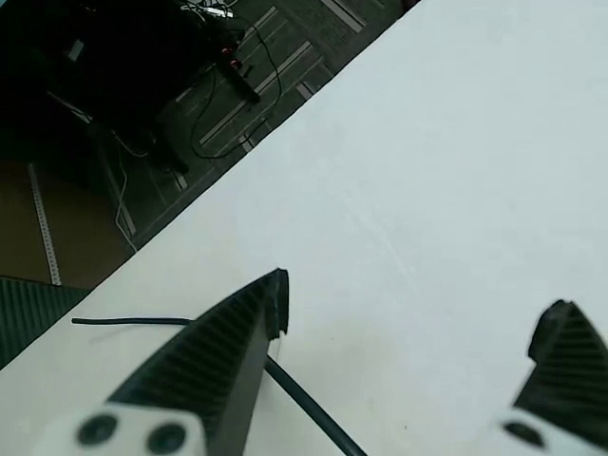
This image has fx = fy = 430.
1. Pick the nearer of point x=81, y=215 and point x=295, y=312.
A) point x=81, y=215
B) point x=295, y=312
B) point x=295, y=312
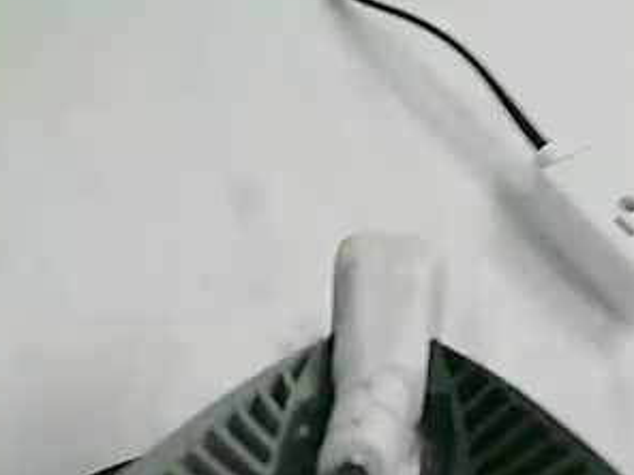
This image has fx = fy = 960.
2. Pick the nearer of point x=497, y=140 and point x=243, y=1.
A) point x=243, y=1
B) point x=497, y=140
B) point x=497, y=140
